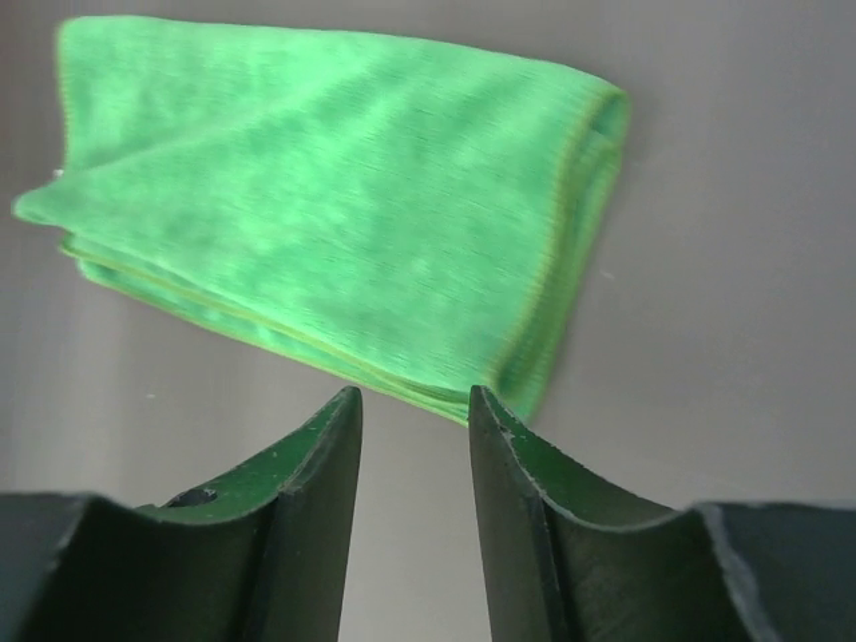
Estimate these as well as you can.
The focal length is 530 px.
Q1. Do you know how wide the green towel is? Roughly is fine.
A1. Approx. 0.16 m

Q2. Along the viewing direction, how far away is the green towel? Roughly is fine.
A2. Approx. 0.24 m

